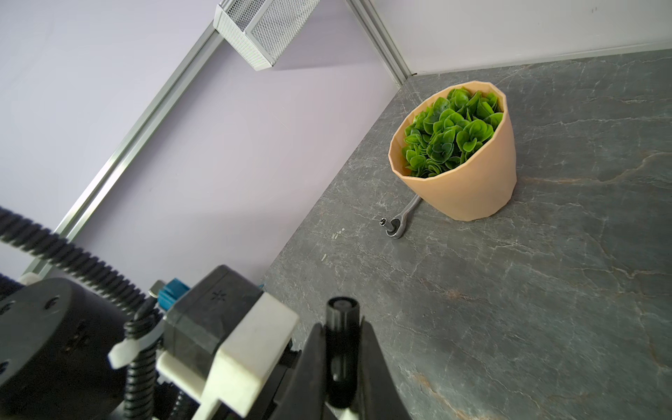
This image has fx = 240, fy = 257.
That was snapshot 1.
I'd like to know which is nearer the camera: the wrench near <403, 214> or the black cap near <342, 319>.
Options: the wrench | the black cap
the black cap
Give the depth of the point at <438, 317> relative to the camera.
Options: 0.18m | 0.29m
0.29m
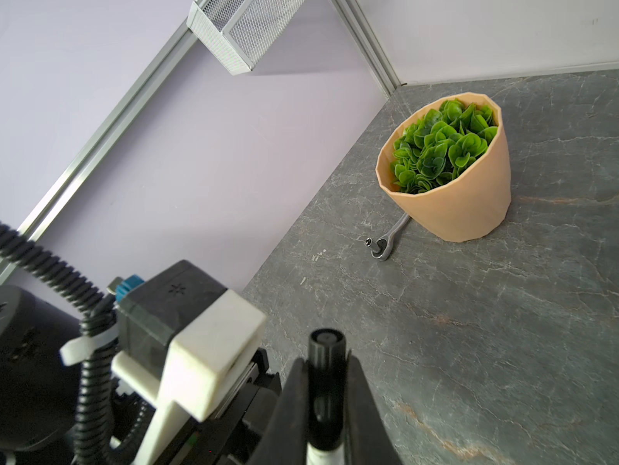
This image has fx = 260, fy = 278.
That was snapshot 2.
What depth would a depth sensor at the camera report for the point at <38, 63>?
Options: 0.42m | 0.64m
0.42m
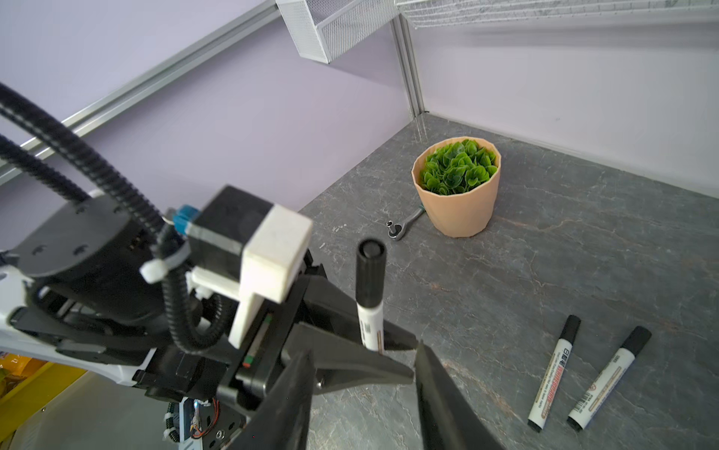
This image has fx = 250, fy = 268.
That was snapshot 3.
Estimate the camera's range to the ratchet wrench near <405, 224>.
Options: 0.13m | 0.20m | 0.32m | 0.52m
0.52m
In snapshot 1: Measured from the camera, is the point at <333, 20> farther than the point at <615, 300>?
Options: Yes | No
Yes
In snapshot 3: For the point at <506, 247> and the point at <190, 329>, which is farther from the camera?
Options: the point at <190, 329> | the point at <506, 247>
the point at <506, 247>
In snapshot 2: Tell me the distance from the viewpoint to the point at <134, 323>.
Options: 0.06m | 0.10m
0.10m
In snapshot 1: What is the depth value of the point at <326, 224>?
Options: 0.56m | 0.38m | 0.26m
0.56m
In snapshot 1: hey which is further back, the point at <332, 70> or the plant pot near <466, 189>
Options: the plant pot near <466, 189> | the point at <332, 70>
the point at <332, 70>
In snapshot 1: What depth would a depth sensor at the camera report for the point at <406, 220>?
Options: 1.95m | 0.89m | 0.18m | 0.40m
0.40m
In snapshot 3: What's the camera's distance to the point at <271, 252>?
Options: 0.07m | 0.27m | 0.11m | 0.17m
0.11m
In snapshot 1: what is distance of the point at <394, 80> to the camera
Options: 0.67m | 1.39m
0.67m
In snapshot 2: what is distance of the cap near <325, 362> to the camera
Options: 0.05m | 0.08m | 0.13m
0.08m
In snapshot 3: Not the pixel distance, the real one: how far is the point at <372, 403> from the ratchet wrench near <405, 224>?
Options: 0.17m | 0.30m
0.30m
